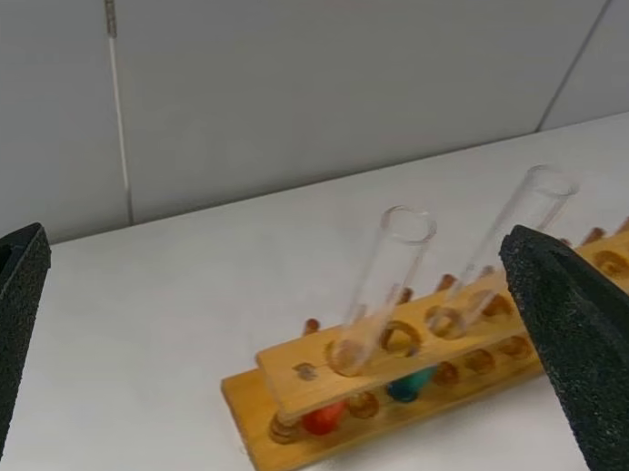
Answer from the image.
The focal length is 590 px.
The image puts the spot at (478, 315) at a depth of thirty-two centimetres.
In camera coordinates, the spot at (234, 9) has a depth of thirty-seven centimetres.
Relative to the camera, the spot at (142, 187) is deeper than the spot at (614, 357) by thirty-four centimetres.
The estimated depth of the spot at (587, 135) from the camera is sixty-two centimetres.
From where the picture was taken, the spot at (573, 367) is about eleven centimetres away.
